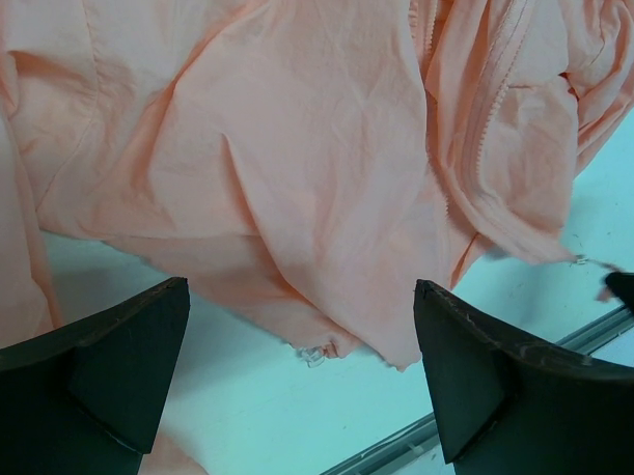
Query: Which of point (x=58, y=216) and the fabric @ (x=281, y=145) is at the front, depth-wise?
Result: Point (x=58, y=216)
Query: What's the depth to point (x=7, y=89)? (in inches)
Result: 6 in
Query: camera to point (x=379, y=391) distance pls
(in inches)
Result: 13 in
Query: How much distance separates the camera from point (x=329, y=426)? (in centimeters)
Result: 31 cm
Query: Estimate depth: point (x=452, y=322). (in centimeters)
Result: 11 cm
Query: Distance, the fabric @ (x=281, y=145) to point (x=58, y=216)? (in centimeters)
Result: 10 cm
